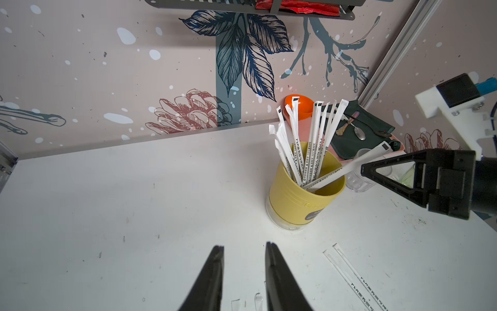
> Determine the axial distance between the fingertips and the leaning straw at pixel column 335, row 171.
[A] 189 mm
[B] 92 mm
A
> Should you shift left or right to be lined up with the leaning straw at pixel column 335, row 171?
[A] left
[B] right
B
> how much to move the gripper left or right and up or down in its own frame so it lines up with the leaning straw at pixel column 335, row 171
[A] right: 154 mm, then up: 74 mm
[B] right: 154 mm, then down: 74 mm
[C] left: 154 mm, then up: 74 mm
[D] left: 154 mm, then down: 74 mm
B
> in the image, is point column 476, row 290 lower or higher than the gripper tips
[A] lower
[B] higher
A
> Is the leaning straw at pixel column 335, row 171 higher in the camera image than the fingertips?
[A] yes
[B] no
A
